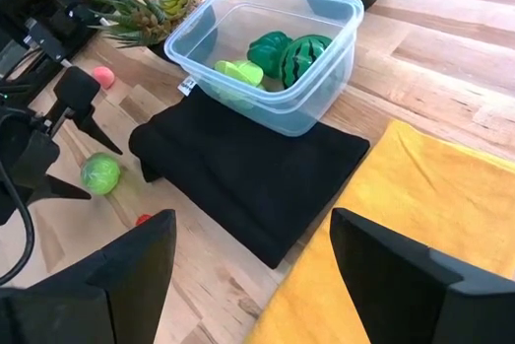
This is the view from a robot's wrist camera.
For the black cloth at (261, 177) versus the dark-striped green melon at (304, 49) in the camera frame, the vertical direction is down.
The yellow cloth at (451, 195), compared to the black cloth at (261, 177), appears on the right side in the image.
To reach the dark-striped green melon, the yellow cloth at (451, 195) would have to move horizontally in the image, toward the left.
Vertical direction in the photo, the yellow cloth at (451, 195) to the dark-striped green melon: up.
